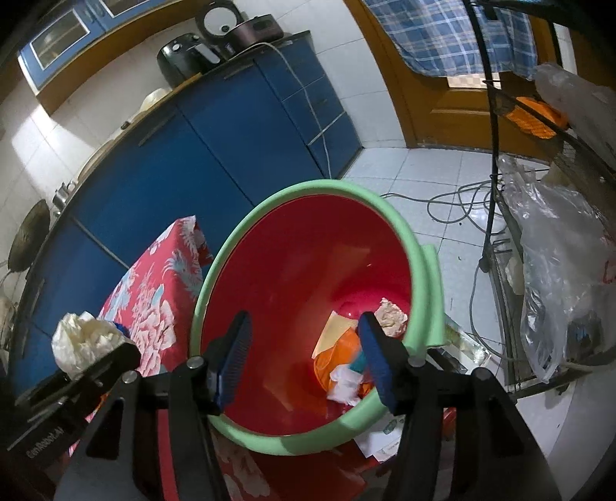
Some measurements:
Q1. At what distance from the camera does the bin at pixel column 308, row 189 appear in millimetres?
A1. ~232 millimetres

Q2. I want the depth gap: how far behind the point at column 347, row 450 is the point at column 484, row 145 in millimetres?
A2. ~529 millimetres

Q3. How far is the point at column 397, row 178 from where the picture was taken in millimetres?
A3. ~1007 millimetres

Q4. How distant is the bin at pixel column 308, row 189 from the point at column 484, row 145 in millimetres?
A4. ~1113 millimetres

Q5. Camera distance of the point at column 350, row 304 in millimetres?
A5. ~409 millimetres

